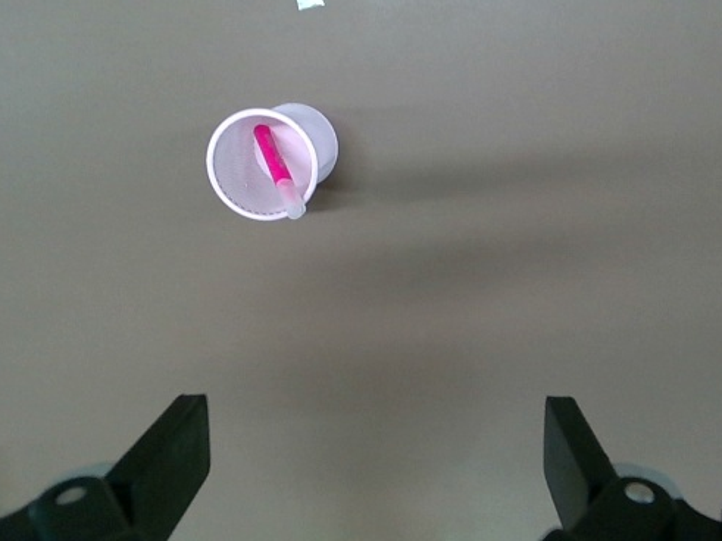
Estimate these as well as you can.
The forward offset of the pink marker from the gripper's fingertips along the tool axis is 12 inches.
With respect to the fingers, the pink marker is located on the left.
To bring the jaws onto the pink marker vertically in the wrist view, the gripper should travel 2 inches up.
